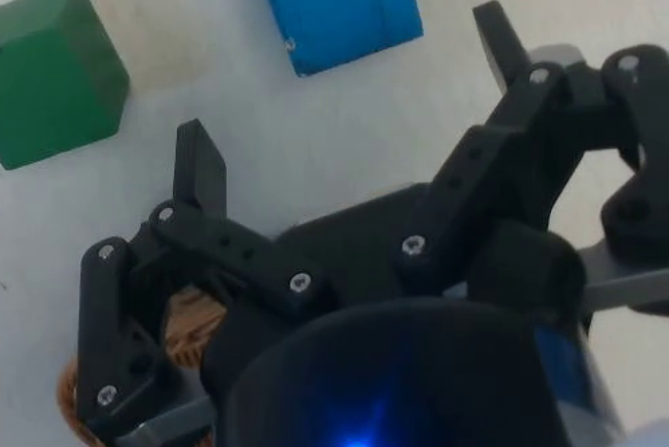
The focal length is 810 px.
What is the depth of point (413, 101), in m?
0.368
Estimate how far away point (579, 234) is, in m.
0.410
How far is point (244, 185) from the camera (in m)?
0.392
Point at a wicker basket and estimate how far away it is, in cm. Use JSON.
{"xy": [193, 318], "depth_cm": 36.2}
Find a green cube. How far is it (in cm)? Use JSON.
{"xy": [32, 67], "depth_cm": 30.1}
